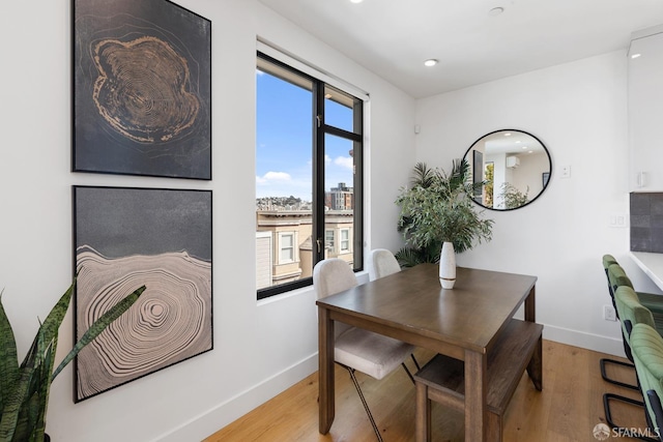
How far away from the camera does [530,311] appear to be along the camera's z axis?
2365 millimetres

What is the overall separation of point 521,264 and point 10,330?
389 centimetres

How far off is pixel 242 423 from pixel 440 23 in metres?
3.16

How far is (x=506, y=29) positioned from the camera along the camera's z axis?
247 centimetres

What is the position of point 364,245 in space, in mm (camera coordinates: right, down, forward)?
(350, 267, 3322)

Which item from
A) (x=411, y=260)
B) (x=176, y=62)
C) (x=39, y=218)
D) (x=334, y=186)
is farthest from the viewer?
(x=411, y=260)

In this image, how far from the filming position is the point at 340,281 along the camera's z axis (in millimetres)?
2172

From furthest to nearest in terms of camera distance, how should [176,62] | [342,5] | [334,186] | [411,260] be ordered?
[411,260], [334,186], [342,5], [176,62]

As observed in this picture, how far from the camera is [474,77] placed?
3363 mm

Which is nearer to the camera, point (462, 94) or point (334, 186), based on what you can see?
point (334, 186)

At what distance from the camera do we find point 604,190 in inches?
113

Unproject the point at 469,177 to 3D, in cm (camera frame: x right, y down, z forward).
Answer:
(159, -50, 357)

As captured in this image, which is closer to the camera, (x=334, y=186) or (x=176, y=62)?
(x=176, y=62)

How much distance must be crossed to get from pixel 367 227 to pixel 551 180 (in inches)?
75.5

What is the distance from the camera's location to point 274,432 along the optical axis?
1863 mm

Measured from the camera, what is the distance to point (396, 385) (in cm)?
234

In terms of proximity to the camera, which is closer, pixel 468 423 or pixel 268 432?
pixel 468 423

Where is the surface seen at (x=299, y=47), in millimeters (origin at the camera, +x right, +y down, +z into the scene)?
(-249, -1370, 2436)

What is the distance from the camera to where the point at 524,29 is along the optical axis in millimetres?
2469

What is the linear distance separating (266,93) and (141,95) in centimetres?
98

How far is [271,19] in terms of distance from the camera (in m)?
2.22

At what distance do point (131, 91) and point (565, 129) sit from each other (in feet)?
12.0

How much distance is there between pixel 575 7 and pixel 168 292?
3.26m
